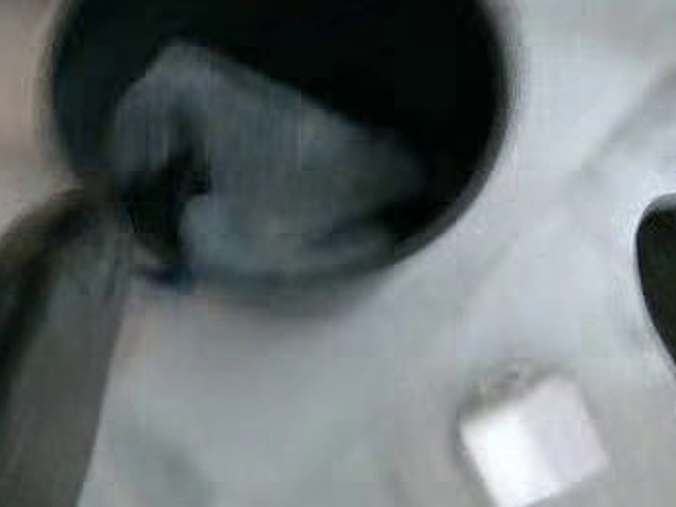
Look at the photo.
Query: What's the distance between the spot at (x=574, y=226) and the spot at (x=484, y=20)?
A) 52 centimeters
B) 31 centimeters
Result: B
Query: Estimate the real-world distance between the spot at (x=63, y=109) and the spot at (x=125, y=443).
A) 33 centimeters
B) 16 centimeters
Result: A
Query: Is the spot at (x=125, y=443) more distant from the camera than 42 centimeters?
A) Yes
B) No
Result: A
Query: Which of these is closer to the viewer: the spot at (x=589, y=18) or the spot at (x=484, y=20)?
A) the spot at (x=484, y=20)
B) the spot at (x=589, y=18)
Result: A
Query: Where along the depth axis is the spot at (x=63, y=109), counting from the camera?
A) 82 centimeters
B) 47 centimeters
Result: B
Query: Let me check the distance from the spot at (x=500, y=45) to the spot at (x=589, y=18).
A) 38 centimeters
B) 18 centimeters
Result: A
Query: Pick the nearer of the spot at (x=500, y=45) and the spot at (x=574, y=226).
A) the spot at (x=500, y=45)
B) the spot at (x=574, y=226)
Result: A
